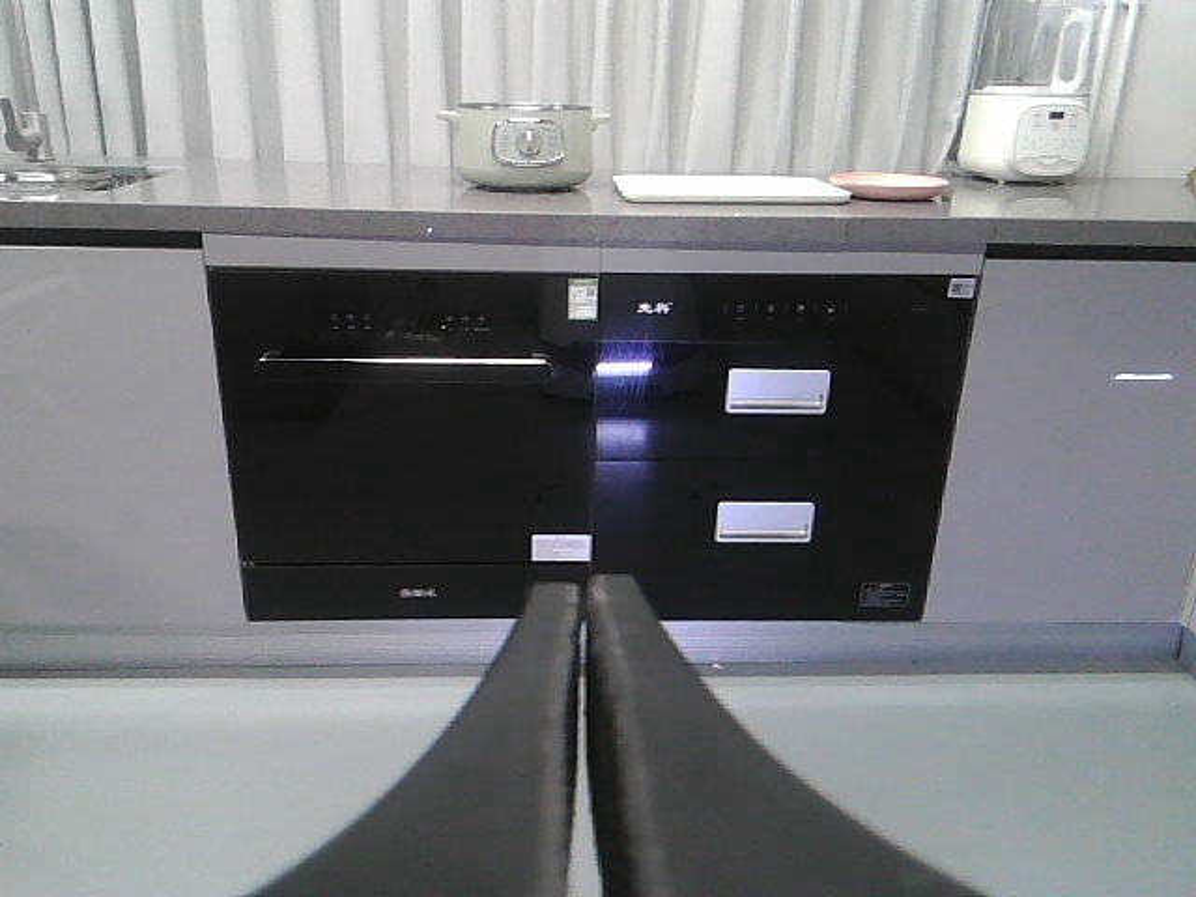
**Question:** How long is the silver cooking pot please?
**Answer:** 235 mm.

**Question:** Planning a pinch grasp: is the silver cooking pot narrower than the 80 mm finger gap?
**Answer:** No

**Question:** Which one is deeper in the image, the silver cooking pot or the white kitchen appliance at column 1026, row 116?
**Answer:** Probably the white kitchen appliance.

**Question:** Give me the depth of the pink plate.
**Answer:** Close to 1551 mm.

